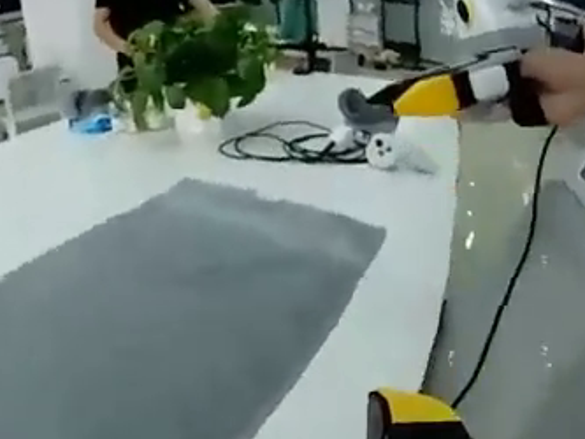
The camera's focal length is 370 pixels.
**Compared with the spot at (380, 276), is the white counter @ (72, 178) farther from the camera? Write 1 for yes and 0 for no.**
1

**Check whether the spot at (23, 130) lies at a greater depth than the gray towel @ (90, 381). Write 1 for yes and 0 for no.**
1

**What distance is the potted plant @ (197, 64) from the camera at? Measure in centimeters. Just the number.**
69.0

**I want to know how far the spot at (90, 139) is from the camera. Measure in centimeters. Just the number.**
82.3

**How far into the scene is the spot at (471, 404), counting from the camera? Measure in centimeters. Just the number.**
25.4

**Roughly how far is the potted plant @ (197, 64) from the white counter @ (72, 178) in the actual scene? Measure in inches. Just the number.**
13.4

